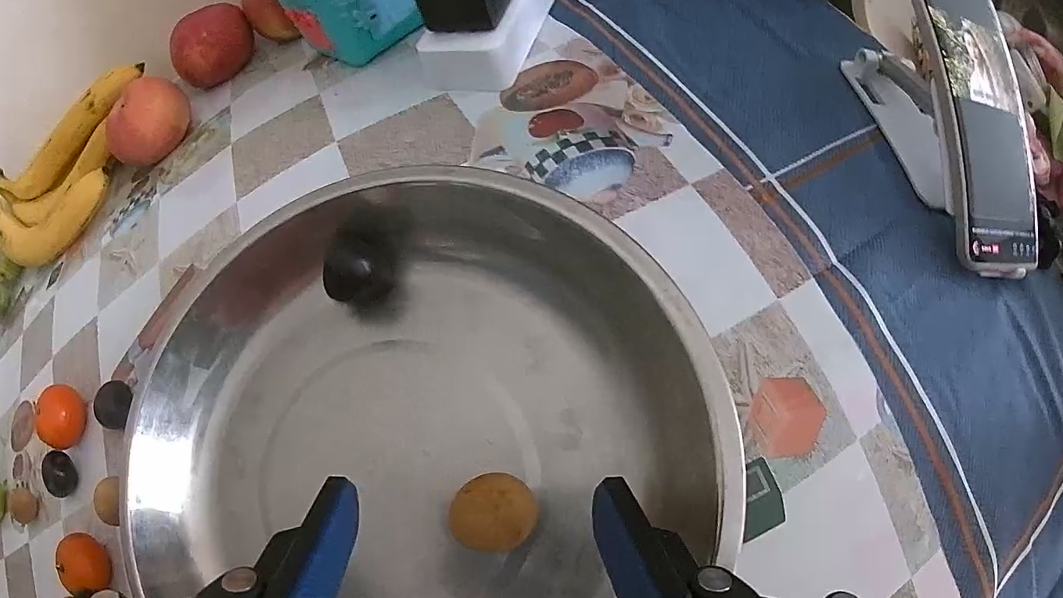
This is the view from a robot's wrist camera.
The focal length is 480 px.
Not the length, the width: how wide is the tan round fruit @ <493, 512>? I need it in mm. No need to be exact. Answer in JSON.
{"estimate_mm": 28}
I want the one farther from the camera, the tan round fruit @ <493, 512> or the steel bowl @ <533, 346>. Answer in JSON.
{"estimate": "steel bowl"}
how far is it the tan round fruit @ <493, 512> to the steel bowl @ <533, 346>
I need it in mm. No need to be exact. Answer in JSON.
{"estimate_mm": 63}
